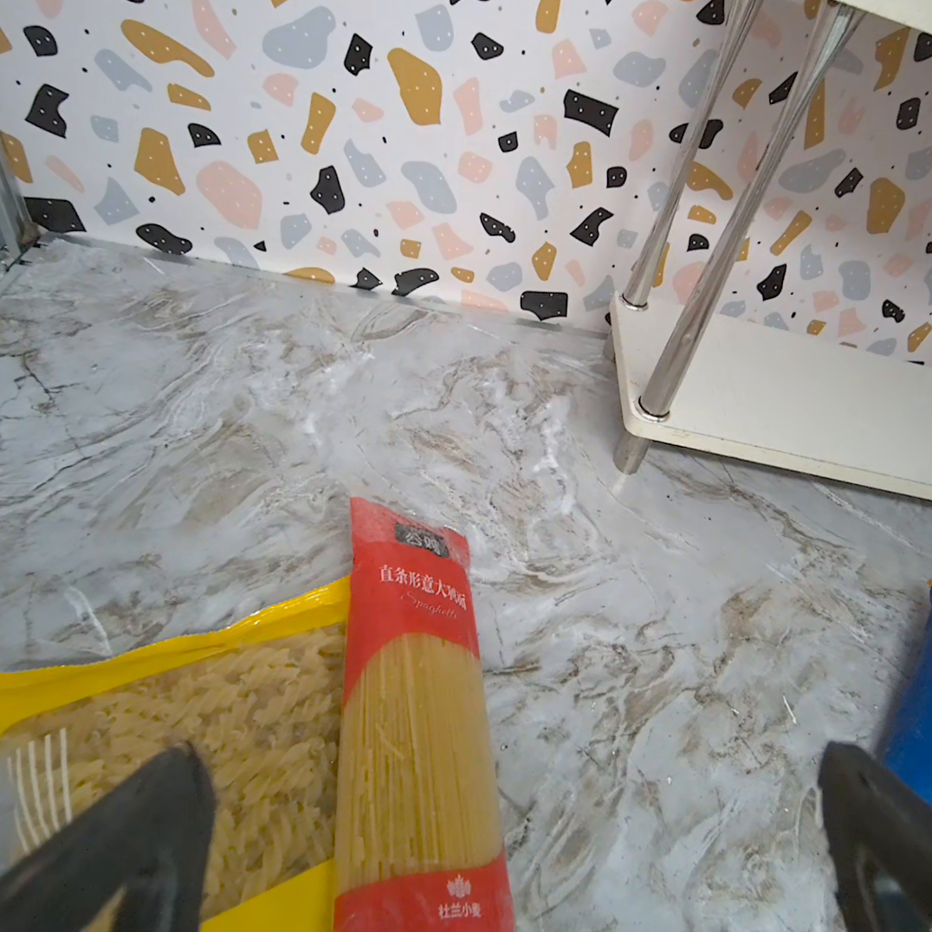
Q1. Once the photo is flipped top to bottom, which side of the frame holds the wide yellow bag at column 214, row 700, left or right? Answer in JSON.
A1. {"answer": "left"}

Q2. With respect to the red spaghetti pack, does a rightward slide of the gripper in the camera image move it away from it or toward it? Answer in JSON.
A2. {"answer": "away from it"}

